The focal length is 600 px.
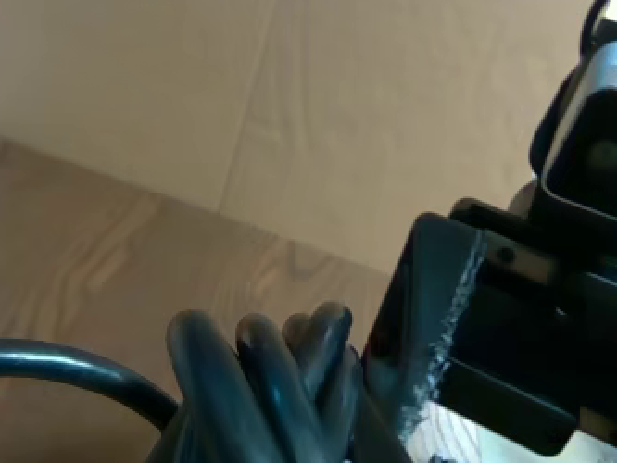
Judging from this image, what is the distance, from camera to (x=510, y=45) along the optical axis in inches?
31.20

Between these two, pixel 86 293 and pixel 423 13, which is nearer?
pixel 86 293

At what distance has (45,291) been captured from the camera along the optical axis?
657 millimetres

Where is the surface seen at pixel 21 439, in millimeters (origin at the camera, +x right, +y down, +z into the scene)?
(-237, 171, 492)

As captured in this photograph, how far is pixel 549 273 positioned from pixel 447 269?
3.9 cm

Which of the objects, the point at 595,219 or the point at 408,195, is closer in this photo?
the point at 595,219

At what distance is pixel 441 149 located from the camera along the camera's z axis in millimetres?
854

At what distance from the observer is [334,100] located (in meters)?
0.844

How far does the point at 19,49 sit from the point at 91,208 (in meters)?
0.277

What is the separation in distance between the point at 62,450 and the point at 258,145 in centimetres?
51.2

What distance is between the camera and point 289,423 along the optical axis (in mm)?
71

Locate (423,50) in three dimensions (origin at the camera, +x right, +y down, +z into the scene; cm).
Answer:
(15.4, -24.4, 80.6)

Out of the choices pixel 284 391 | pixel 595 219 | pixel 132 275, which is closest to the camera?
pixel 284 391

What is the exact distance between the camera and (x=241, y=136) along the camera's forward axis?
881mm

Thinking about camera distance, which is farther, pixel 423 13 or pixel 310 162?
pixel 310 162

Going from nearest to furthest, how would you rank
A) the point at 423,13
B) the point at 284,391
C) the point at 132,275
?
the point at 284,391
the point at 132,275
the point at 423,13

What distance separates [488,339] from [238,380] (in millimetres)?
151

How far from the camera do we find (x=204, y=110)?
0.872 m

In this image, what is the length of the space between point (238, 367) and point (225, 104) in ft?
2.700

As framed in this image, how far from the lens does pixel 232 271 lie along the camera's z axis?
812mm

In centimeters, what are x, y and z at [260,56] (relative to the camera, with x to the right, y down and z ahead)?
(-6.8, -24.6, 83.2)

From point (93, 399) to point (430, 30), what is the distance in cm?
60.5

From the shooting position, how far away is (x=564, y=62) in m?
0.795
